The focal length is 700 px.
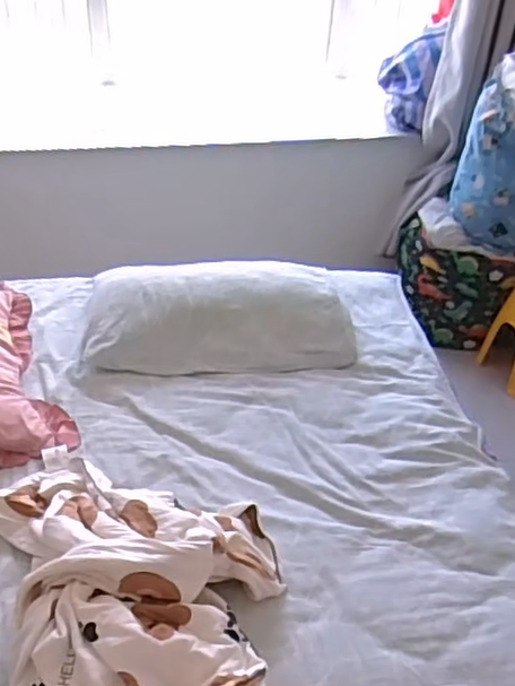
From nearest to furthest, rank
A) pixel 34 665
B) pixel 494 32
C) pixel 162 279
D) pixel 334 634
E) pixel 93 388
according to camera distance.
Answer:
pixel 34 665
pixel 334 634
pixel 93 388
pixel 162 279
pixel 494 32

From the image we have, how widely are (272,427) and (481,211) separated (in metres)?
1.452

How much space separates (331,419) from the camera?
157.4cm

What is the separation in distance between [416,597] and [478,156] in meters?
1.853

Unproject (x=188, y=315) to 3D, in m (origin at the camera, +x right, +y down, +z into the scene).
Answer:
(-0.172, -0.059, 1.750)

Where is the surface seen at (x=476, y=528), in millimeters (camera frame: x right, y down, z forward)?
(413, 351, 1305)

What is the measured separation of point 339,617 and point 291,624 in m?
0.079

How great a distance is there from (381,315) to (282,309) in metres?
0.347

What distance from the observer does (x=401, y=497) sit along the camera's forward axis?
1.351m

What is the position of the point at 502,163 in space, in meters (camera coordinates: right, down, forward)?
(0.809, -0.576, 2.522)

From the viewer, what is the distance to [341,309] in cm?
179.4

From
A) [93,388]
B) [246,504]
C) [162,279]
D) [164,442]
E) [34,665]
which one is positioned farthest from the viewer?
[162,279]

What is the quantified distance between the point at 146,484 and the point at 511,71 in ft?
6.055

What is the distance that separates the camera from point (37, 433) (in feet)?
4.743

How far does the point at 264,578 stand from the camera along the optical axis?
43.96 inches

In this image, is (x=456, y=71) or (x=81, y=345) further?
(x=456, y=71)

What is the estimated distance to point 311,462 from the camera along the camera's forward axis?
4.746 feet

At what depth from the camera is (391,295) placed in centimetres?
210.1

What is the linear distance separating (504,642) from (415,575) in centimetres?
17.9

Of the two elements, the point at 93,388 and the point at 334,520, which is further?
the point at 93,388

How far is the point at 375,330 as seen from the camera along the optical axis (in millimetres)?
1910

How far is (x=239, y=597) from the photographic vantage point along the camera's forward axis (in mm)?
1151

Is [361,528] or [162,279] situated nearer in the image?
[361,528]
